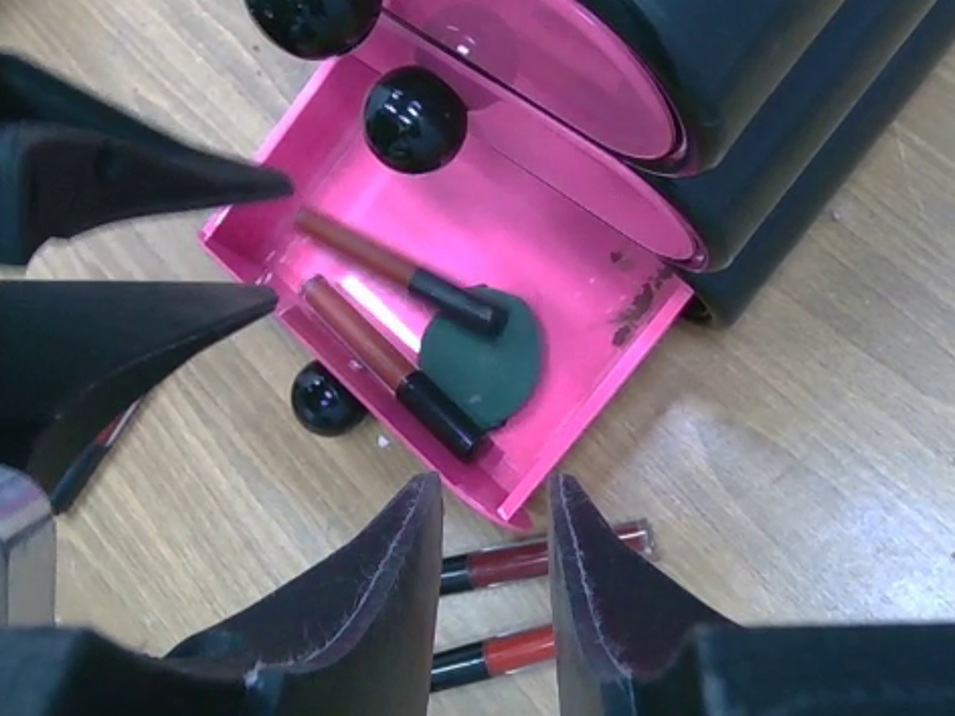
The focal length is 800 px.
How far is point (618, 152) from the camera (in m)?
0.175
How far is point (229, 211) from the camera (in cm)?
31.2
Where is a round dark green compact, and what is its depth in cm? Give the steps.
Location: (482, 373)
Edges: (448, 392), (531, 309)
Apparent span = sqrt((531 - 448)^2 + (392 - 309)^2) = 117 px
Real span ≈ 4.4 cm
Distance from the camera = focal length * real span / apparent span = 800 * 4.4 / 117 = 30.1 cm
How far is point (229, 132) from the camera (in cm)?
36.9
